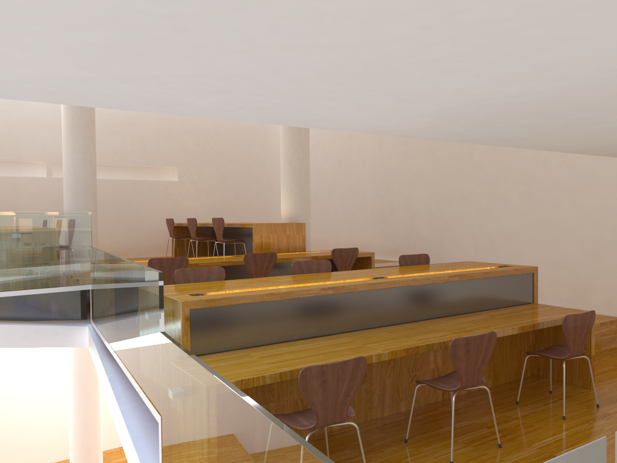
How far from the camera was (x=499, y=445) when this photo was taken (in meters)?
3.13

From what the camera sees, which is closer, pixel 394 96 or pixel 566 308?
pixel 394 96

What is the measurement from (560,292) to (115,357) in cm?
468

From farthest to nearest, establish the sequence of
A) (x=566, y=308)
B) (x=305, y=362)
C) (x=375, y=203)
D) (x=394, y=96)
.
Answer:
(x=375, y=203), (x=566, y=308), (x=305, y=362), (x=394, y=96)

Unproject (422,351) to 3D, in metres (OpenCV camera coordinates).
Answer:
(0.68, 0.71, 3.16)

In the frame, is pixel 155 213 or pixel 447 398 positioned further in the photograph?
pixel 155 213

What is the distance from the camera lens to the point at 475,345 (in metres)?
3.00

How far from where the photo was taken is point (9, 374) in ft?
27.7

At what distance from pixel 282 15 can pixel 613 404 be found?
4252mm

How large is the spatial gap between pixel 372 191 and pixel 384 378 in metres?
5.31

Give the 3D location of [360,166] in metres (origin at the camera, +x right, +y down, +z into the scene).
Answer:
(0.86, -1.08, 8.92)

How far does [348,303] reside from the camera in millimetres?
3528

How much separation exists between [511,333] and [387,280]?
899mm

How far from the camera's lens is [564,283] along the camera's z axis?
5915 mm

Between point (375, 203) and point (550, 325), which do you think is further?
point (375, 203)

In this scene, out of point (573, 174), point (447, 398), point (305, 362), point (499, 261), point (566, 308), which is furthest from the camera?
point (499, 261)

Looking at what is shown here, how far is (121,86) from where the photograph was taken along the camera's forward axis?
75 centimetres

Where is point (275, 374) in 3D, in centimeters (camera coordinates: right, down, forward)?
(-16, 70, 262)

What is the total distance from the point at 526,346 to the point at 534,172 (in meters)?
2.50

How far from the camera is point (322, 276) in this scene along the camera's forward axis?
4046 millimetres

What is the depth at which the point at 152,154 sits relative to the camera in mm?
9613

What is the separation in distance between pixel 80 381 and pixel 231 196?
449 cm

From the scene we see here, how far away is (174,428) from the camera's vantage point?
2601mm
